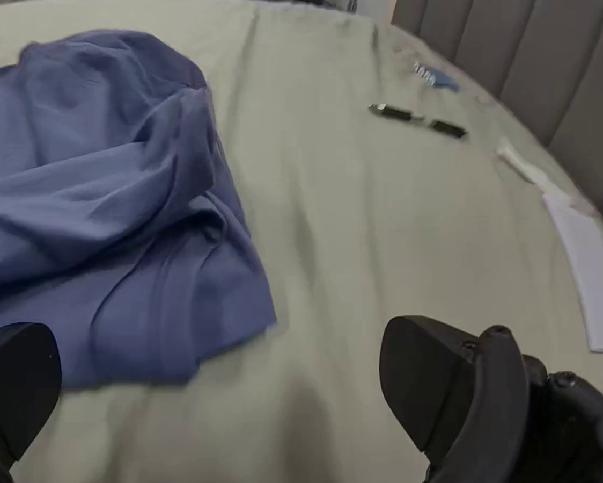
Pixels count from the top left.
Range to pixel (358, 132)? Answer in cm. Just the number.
28.2
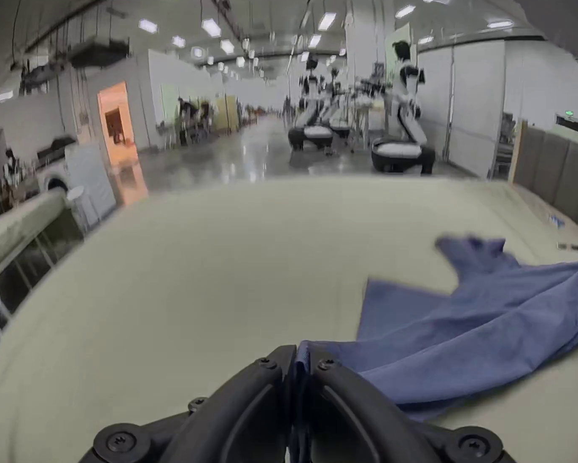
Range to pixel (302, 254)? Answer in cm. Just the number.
49.7
